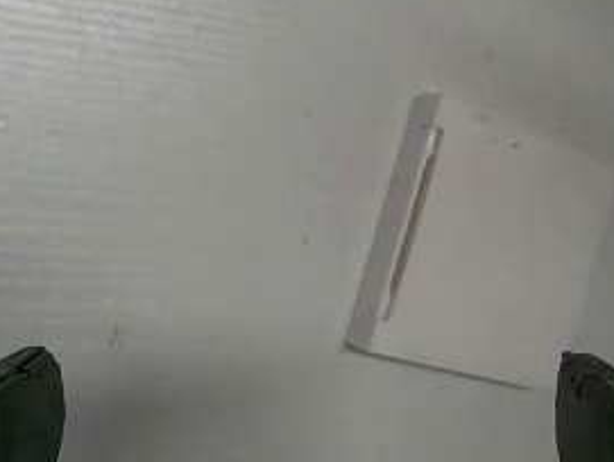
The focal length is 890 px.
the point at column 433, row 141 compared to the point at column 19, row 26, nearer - The point at column 19, row 26.
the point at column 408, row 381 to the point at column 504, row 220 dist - 5.7 cm.
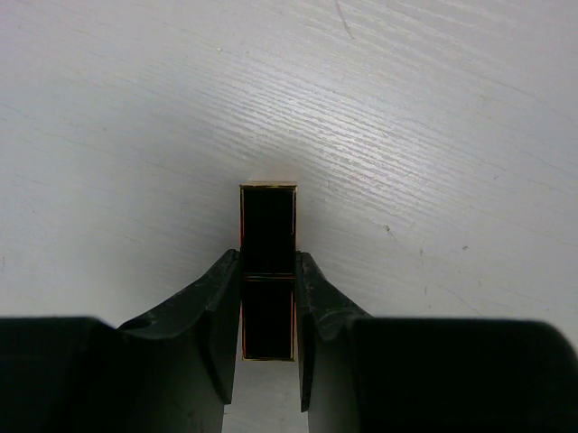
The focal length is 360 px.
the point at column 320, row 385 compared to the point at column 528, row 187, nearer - The point at column 320, row 385.
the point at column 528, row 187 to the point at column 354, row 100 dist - 8.7 cm.
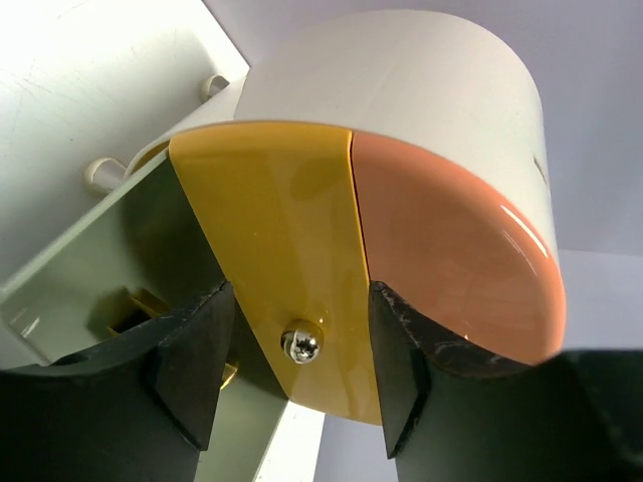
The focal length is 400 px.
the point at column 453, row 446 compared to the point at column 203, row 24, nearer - The point at column 453, row 446.
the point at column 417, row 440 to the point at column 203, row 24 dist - 33.4 cm.
